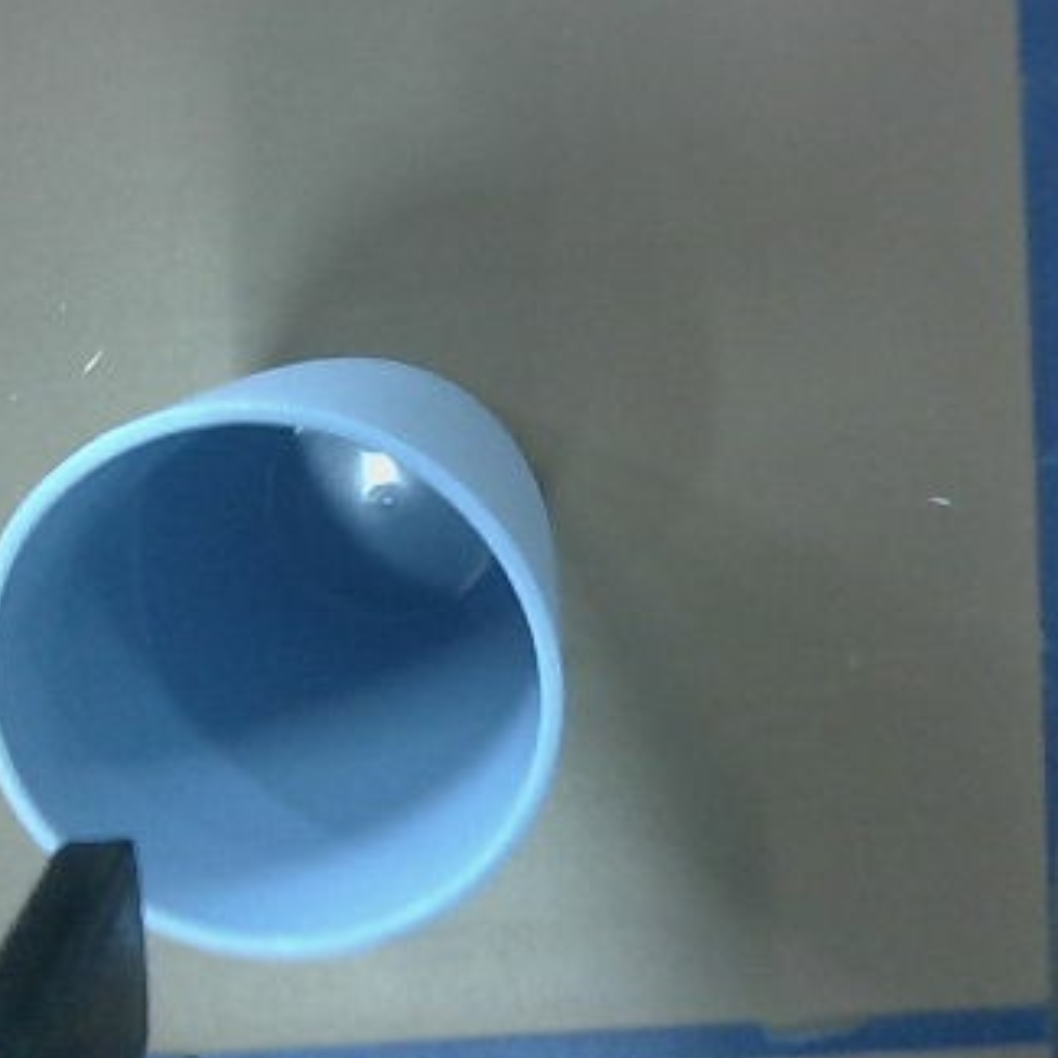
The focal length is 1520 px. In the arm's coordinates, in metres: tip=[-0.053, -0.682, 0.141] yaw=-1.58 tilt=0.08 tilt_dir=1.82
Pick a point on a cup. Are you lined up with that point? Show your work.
Cup: pixel (268, 636)
Going straight down, the gripper lands at: (618, 536)
Gap right in the image ≈ -0.065 m
Gap up in the image ≈ -0.014 m
Image right, in the arm's axes = (cos(yaw), sin(yaw)) = (cos(-1.58), sin(-1.58)) = (-0.009, -1.000)
Image up, in the arm's axes = (-sin(yaw), cos(yaw)) = (1.000, -0.009)
Move = gap right · image right + gap up · image up = -0.065 · (-0.009, -1.000) + (-0.014) · (1.000, -0.009) = (-0.013, 0.065) m
New position = tip + move = (-0.053, -0.682) + (-0.013, 0.065) = (-0.066, -0.617) m
Distance to move = √((-0.013)² + 0.065²) = 0.066 m
Lined up (within 0.02 m)? 0.066 ≥ 0.02, so no
